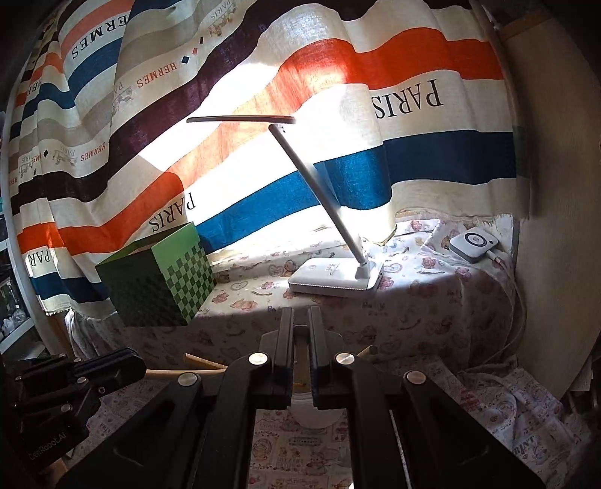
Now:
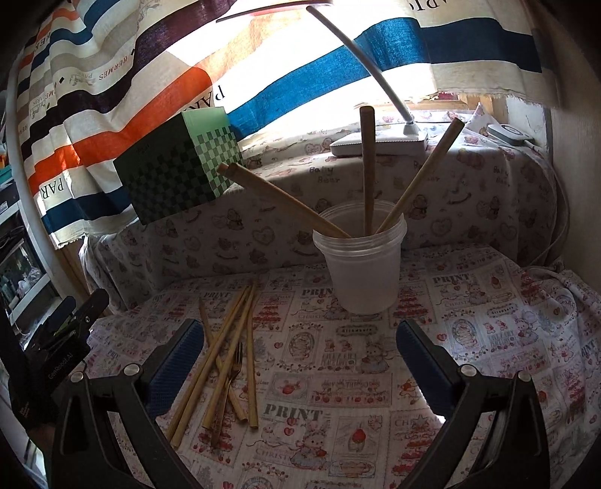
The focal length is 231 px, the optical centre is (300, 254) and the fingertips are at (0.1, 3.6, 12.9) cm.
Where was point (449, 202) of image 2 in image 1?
[398, 328]
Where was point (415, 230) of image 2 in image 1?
[365, 351]
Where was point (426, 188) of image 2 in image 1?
[375, 322]
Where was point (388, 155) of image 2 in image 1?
[339, 297]
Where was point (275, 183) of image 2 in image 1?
[238, 318]
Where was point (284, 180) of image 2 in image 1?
[246, 316]
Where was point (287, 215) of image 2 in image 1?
[250, 341]
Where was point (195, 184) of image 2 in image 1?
[168, 310]
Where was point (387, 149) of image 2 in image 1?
[338, 293]
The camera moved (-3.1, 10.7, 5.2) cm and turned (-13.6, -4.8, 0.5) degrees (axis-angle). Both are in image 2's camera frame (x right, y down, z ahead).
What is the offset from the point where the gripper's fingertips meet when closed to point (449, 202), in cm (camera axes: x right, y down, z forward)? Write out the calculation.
Same point in image 1: (398, 328)
Lens distortion: too large to triangulate
Estimated depth ≈ 26.3 cm
Right of the camera ≈ 20.5 cm
Down from the camera ≈ -7.1 cm
From the fingertips = (right, down, depth) - fingertips = (20.5, -7.1, 26.3) - (0.1, 3.6, 12.9) = (20.4, -10.7, 13.4) cm
Between the fingers? no
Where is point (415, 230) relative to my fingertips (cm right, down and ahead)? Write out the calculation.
Same point in image 1: (365, 351)
Lens distortion: too large to triangulate
Estimated depth ≈ 30.1 cm
Right of the camera ≈ 16.4 cm
Down from the camera ≈ -3.4 cm
From the fingertips = (right, down, depth) - fingertips = (16.4, -3.4, 30.1) - (0.1, 3.6, 12.9) = (16.3, -7.0, 17.2) cm
Between the fingers? no
